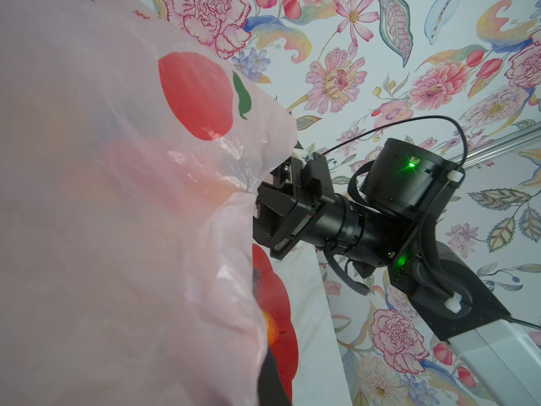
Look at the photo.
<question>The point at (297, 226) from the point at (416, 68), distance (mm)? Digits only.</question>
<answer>532</answer>
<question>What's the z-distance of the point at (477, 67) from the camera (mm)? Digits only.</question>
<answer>559</answer>
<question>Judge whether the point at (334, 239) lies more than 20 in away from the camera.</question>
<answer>No</answer>
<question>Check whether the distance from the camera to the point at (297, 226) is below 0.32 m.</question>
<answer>Yes</answer>
